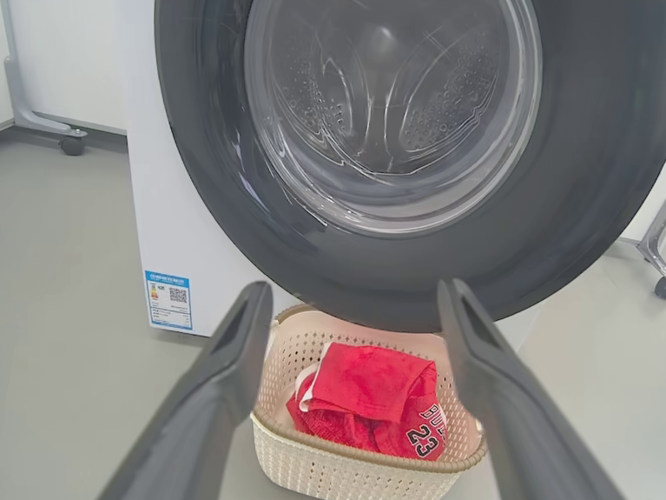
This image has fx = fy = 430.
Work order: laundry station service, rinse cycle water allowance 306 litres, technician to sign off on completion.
### How much is the distance from the cream basket near x=348, y=478 to the surface at x=207, y=107? Tell me briefly.
It's about 41.2 centimeters.

### Tell me how far into the scene the surface at x=314, y=15 sits, measured from the camera. Tell me briefly.
Depth: 44.0 centimeters.

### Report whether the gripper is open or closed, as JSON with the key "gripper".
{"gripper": "open"}

### Which has more distance from the camera: the cream basket near x=348, y=478 or the surface at x=65, y=56? Tell me briefly.
The surface at x=65, y=56 lies farther out.

### What's the distance from my viewpoint to the surface at x=144, y=148? Tell me briefly.
Around 49.3 centimeters.

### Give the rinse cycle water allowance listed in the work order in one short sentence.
The rinse cycle water allowance is 306 litres.

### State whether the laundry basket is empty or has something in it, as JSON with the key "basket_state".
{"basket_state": "has something in it"}

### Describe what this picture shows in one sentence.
A gripper's two dark jaws reach toward a cream perforated basket holding red clothing, which sits on a grey floor in front of a white washing machine with a dark round door.

